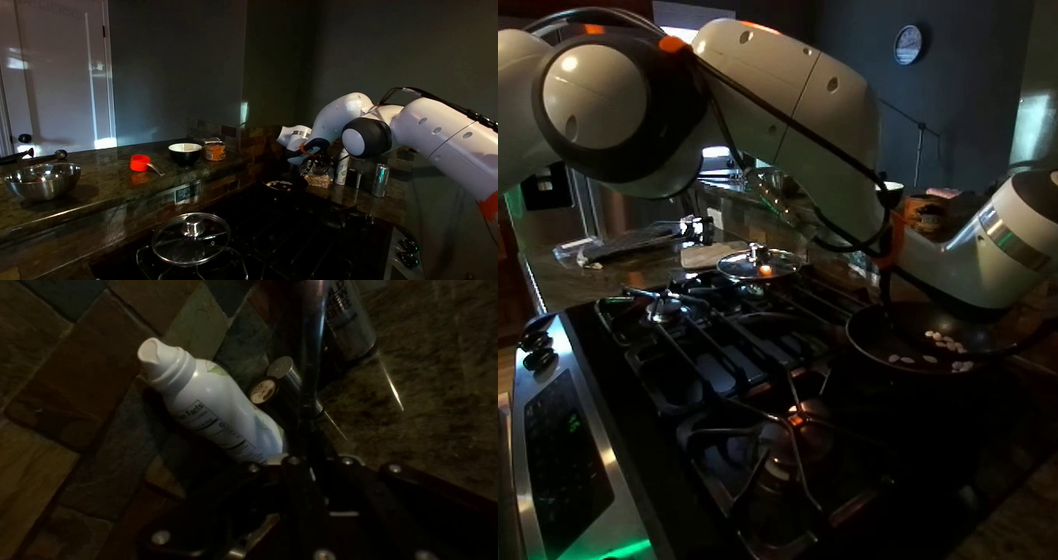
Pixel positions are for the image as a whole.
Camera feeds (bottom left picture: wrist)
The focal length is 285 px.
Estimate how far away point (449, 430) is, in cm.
25.0
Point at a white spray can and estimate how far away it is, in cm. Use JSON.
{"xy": [229, 412], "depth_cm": 20.9}
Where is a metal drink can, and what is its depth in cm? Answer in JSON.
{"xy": [350, 327], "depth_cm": 31.5}
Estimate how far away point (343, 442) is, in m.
0.305
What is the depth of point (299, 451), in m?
0.143
